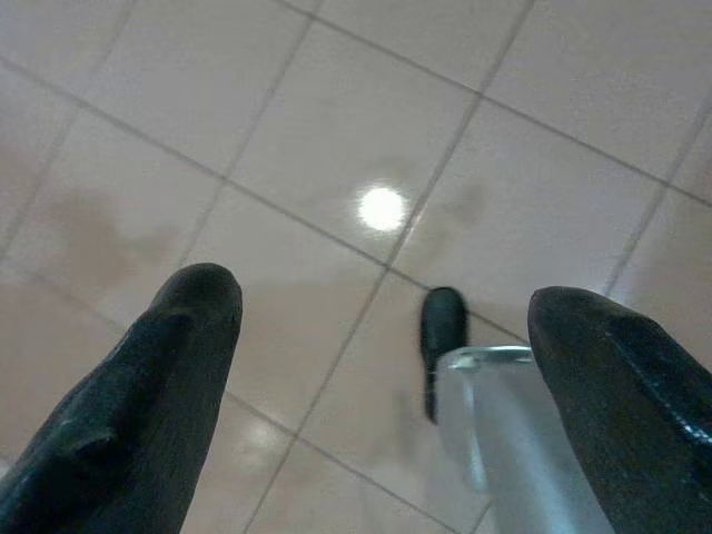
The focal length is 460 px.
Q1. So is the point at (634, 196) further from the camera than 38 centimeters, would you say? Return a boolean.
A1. true

